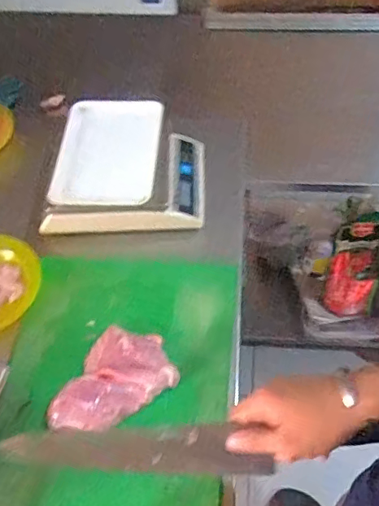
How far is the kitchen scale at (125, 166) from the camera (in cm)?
84.8
